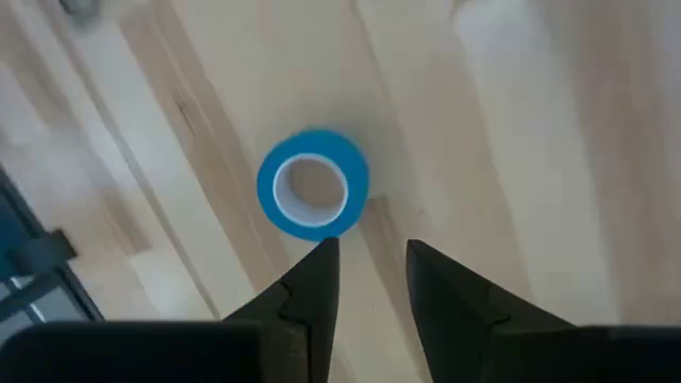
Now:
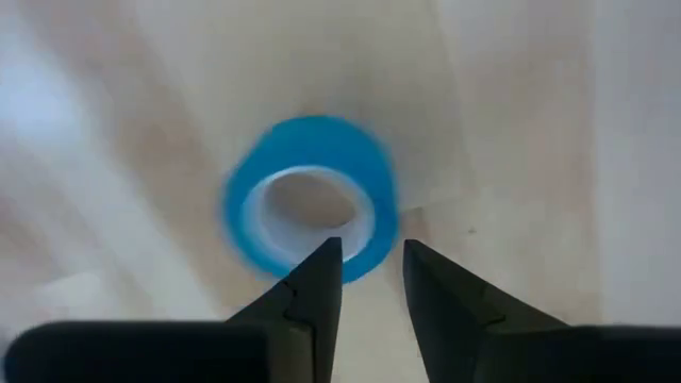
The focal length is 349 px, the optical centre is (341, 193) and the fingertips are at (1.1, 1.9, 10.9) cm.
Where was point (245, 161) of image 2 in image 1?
[270, 152]
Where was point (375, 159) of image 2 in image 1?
[356, 159]
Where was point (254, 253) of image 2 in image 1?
[272, 215]
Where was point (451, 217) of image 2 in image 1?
[406, 202]
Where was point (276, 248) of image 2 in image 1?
[286, 213]
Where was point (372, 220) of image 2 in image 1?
[347, 196]
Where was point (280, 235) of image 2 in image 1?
[289, 205]
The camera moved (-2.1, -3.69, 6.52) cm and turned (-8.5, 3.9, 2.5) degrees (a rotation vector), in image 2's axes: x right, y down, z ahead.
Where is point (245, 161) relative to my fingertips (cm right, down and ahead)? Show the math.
In image 1: (270, 152)
Lens distortion: small
Without the rotation = (270, 152) rotated by (8.5, -3.9, -2.5) degrees = (239, 101)
Shift in y = 101 - 161 = -60 px
Pixels from centre = 101 - 193 = -92 px
Depth = (focal length * move down - pixels from centre * move ahead) / shift = (349 * (-3.69) - (-92) * 6.52) / (-60) = (-1287.81 - (-599.84)) / (-60) = -687.97 / (-60) = 11.5 cm
Right of the camera = (x - centre x) * depth / focal length = (245 - 341) * 11.5 / 349 = -3.2 cm
Down from the camera = (y - centre y) * depth / focal length = (161 - 193) * 11.5 / 349 = -1.1 cm
From the fingertips = (right, down, depth) - fingertips = (-3.2, -1.1, 11.5) - (1.1, 1.9, 10.9) = (-4.3, -3.0, 0.6) cm
Between the fingers? no
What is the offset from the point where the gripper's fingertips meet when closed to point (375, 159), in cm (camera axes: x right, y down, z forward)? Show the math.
In image 1: (356, 159)
Lens distortion: small
Without the rotation = (356, 159) rotated by (8.5, -3.9, -2.5) degrees = (330, 105)
Shift in y = 105 - 159 = -54 px
Pixels from centre = 105 - 193 = -88 px
Depth = (focal length * move down - pixels from centre * move ahead) / shift = (349 * (-3.69) - (-88) * 6.52) / (-54) = (-1287.81 - (-573.76)) / (-54) = -714.05 / (-54) = 13.2 cm
Right of the camera = (x - centre x) * depth / focal length = (375 - 341) * 13.2 / 349 = 1.3 cm
Down from the camera = (y - centre y) * depth / focal length = (159 - 193) * 13.2 / 349 = -1.3 cm
From the fingertips = (right, down, depth) - fingertips = (1.3, -1.3, 13.2) - (1.1, 1.9, 10.9) = (0.2, -3.2, 2.3) cm
Between the fingers? no
